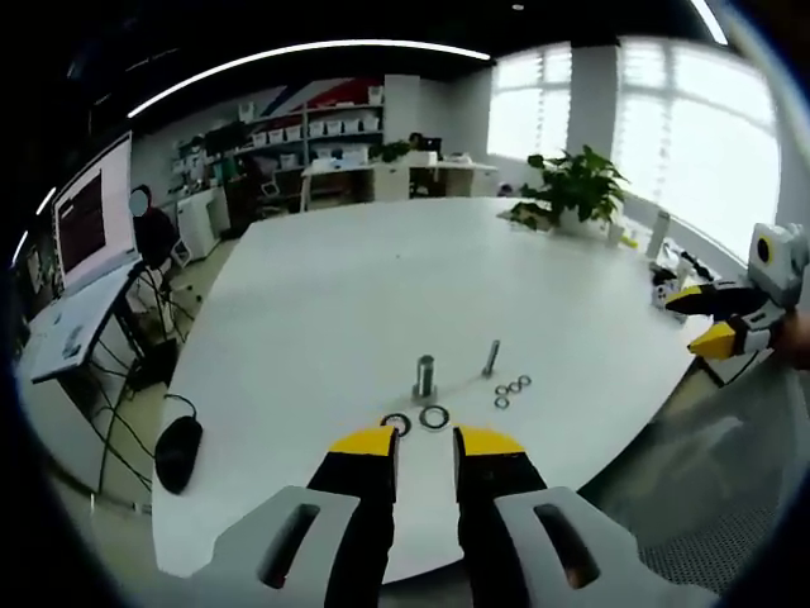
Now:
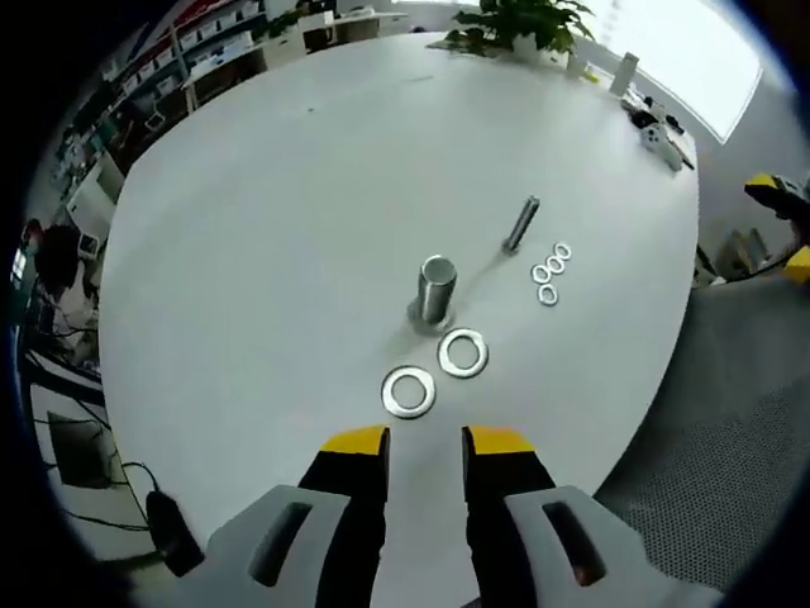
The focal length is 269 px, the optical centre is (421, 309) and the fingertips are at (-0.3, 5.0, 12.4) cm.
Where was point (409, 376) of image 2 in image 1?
[399, 420]
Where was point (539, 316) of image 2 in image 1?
[492, 412]
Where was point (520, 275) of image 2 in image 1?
[489, 387]
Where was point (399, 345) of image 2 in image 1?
[400, 404]
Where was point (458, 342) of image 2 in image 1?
[434, 412]
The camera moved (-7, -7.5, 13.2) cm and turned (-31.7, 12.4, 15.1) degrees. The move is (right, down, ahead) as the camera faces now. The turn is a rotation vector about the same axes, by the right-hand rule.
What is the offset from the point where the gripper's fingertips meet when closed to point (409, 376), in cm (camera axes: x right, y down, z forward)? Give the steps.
Same point in image 1: (399, 420)
Lens distortion: too large to triangulate
Depth ~ 17.5 cm
Right of the camera = (x - centre x) * depth / focal length = (409 - 421) * 17.5 / 269 = -0.8 cm
Down from the camera = (y - centre y) * depth / focal length = (376 - 309) * 17.5 / 269 = 4.4 cm
From the fingertips = (right, down, depth) - fingertips = (-0.8, 4.4, 17.5) - (-0.3, 5.0, 12.4) = (-0.5, -0.6, 5.1) cm
If I closed now, would that point be between the fingertips? no
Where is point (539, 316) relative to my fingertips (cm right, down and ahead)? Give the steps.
Same point in image 1: (492, 412)
Lens distortion: small
With the camera's turn undone = (492, 412) rotated by (31.7, -12.4, -15.1) degrees = (433, 245)
Parallax in x = 433 - 539 = -106 px
Pixels from centre = 433 - 421 = 12 px
Depth = (focal length * move right - pixels from centre * move ahead) / parallax = (269 * (-7) - 12 * 13.2) / (-106) = (-1883 - 158.4) / (-106) = -2041.4 / (-106) = 19.3 cm
Right of the camera ~ 9.1 cm
Down from the camera ~ 0.5 cm
From the fingertips = (right, down, depth) - fingertips = (9.1, 0.5, 19.3) - (-0.3, 5.0, 12.4) = (9.4, -4.5, 6.9) cm
If I closed now, would that point be between the fingertips? no
